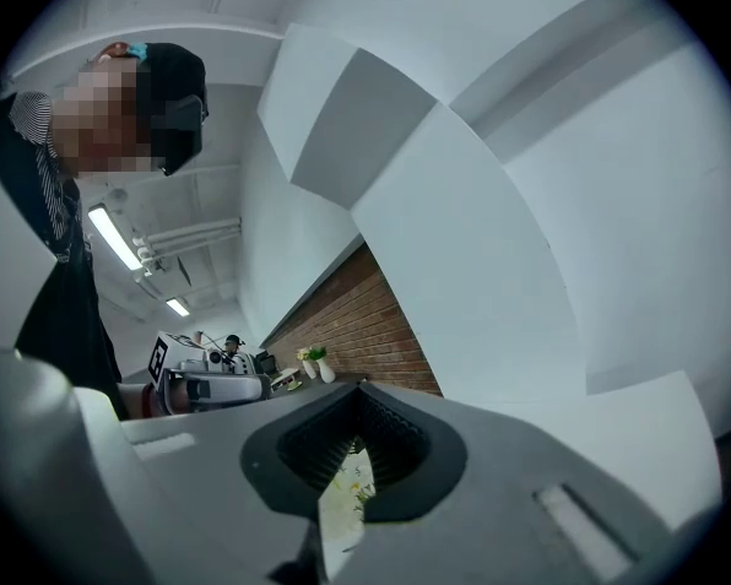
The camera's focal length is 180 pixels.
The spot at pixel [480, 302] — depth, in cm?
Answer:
39.7
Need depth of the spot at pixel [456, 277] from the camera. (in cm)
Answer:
42.1
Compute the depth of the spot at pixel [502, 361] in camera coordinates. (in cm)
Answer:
39.0
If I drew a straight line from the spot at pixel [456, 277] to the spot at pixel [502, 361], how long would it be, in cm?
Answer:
24.3
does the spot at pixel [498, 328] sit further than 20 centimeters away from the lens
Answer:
yes
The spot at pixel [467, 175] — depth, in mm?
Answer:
323
